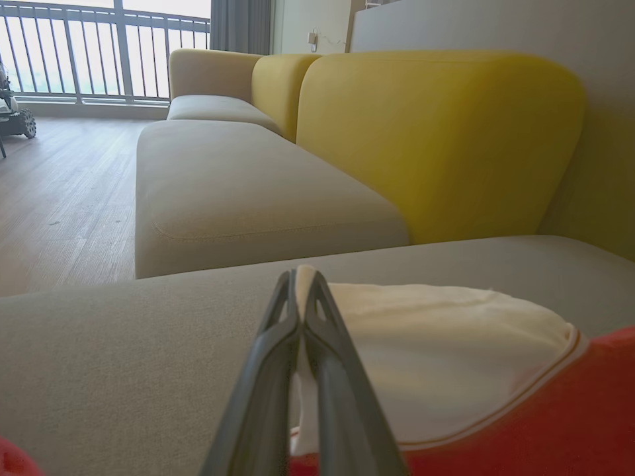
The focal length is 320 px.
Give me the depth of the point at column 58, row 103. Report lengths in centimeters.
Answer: approximately 294.1 centimeters
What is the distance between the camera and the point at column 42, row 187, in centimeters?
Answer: approximately 144.2 centimeters
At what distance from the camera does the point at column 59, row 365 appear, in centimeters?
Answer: approximately 23.3 centimeters
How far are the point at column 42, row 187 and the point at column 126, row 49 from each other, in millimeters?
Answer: approximately 2355 millimeters
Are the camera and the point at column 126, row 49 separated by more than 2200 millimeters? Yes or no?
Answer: yes
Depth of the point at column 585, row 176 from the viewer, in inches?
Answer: approximately 28.3 inches
